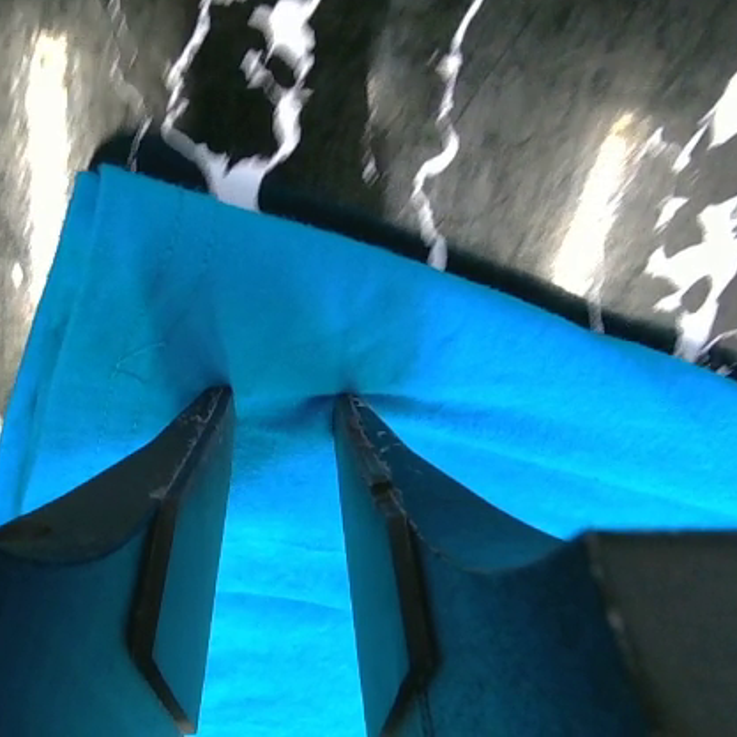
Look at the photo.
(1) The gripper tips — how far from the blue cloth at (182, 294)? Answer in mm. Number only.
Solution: 34
